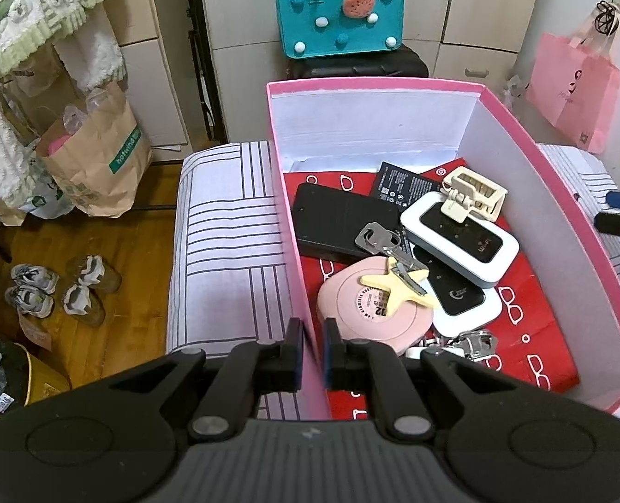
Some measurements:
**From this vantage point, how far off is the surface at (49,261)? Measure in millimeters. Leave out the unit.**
1026

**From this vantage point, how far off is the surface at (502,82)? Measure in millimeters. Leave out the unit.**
1029

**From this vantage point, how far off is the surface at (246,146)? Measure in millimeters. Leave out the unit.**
365

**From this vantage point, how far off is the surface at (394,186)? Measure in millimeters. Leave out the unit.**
307

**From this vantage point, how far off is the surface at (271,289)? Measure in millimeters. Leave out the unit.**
269

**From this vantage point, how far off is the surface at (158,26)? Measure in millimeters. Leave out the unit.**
805

